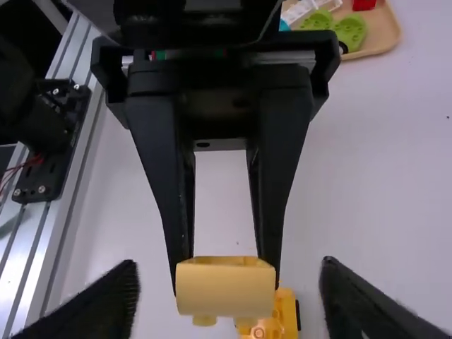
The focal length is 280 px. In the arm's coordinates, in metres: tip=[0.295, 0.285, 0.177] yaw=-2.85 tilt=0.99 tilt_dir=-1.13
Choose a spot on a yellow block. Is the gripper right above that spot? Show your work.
Yellow block: at (226, 292)
Spot straight below the gripper: (228, 274)
Offset right in the picture ≈ 0.000 m
Offset up in the picture ≈ -0.006 m
Picture right, in the arm's axes = (cos(yaw), sin(yaw)) = (cos(-2.85), sin(-2.85)) = (-0.958, -0.287)
Picture up, in the arm's axes = (-sin(yaw), cos(yaw)) = (0.287, -0.958)
Move = offset right · picture right + offset up · picture up = 0.000 · (-0.958, -0.287) + (-0.006) · (0.287, -0.958) = (-0.002, 0.006) m
New position = tip + move = (0.295, 0.285) + (-0.002, 0.006) = (0.293, 0.291) m
Distance to move = √((-0.002)² + 0.006²) = 0.006 m
Lined up (within 0.02 m)? 0.006 < 0.02, so yes
